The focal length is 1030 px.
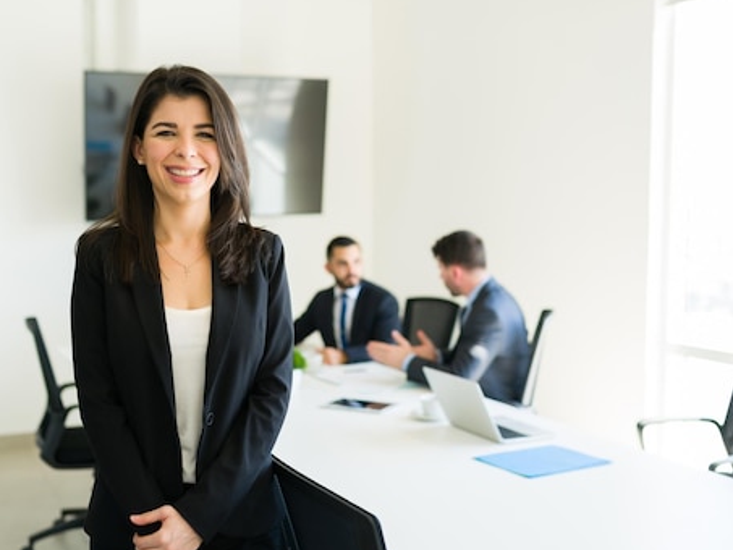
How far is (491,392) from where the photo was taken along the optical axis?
14.6 ft

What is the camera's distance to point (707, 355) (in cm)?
492

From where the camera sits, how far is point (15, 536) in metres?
4.76

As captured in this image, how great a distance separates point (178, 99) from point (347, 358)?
309 cm

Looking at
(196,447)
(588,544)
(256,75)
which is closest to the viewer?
(196,447)

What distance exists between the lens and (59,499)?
17.6ft

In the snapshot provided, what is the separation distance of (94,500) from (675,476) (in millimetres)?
1628

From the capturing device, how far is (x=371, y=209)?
7468 mm

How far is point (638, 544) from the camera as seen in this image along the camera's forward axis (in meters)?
2.28

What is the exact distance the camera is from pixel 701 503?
2590mm

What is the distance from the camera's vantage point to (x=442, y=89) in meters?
6.57

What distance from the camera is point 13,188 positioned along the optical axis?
20.6 ft

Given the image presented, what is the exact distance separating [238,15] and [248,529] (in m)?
5.33

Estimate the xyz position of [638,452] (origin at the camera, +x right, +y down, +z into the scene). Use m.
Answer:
(0.82, 0.53, 3.11)

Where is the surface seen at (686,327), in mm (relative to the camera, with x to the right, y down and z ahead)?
(1572, 259, 5095)

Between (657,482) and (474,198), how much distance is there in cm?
365

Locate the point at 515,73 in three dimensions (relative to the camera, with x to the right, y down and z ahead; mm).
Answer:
(851, -1153, 5927)

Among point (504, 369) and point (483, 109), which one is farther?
point (483, 109)

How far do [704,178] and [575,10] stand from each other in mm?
1171

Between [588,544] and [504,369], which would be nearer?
[588,544]

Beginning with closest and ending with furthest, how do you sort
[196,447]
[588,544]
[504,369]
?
[196,447]
[588,544]
[504,369]

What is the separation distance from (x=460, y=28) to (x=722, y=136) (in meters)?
2.04

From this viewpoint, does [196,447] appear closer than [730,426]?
Yes
